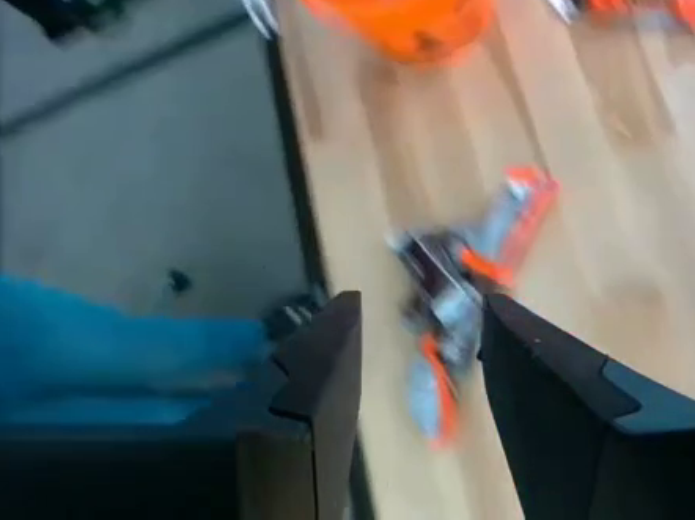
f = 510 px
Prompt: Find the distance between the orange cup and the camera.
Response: 32.4 centimeters

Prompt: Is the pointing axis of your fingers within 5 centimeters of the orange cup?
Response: no

